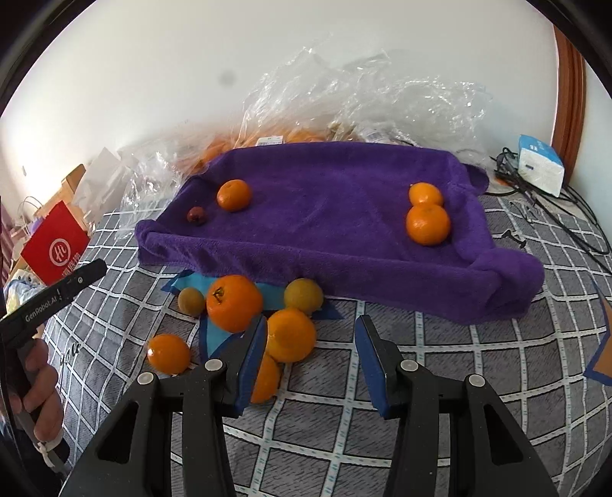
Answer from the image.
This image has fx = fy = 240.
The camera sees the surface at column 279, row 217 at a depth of 0.24 m.
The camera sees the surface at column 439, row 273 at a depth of 0.13 m.
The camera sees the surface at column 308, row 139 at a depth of 0.34 m.
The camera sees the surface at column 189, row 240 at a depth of 0.19 m.
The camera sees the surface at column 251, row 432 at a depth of 0.11 m.
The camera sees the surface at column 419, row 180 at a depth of 0.25 m.
